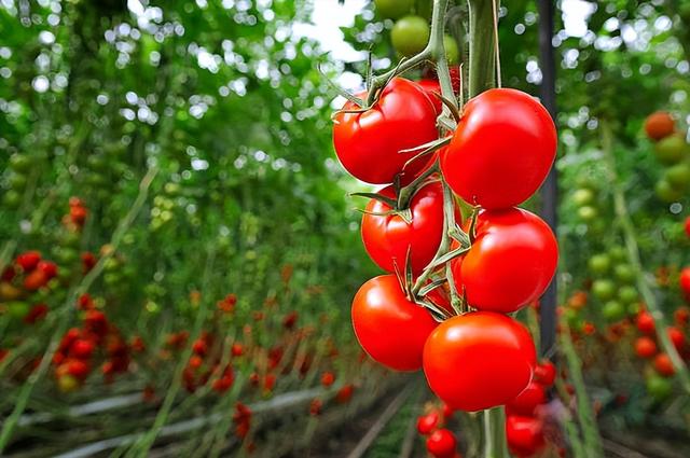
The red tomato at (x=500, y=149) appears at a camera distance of 46.2 cm.
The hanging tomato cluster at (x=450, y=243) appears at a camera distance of 49.0 cm.
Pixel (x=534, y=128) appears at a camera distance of 46.8 cm.
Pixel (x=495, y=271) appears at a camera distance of 46.5 cm.
